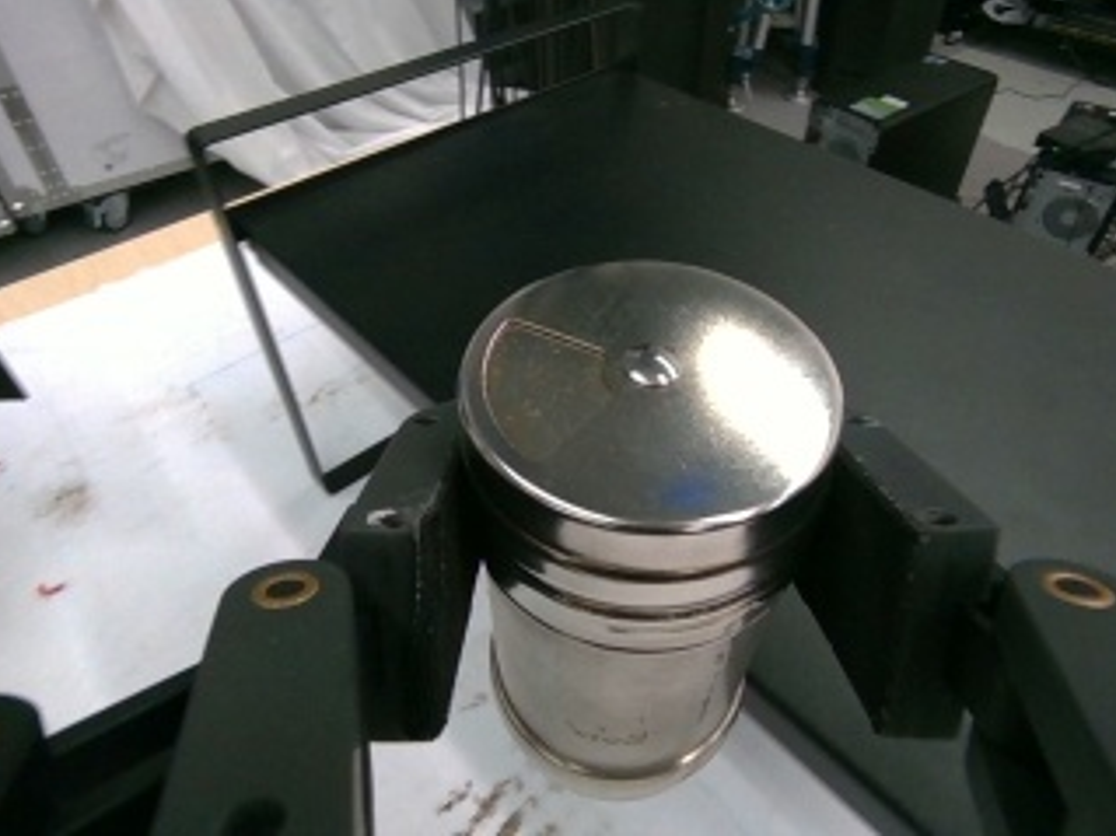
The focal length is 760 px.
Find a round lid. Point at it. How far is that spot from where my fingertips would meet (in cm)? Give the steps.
Where the fingertips would meet: at (622, 459), depth ~ 11.2 cm
Round lid: at (652, 386), depth ~ 7.5 cm
Forward = object depth - fingertip depth = 7.5 - 11.2 = -3.7 cm
Right of the fingertips ~ 0.0 cm
Down from the fingertips ~ -0.9 cm
Straight-line distance = sqrt(forward**2 + right**2 + down**2) = sqrt((-3.7)**2 + 0.0**2 + (-0.9)**2) = 3.8 cm
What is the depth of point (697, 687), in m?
0.083
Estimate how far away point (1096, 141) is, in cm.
130.3
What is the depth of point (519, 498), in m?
0.068
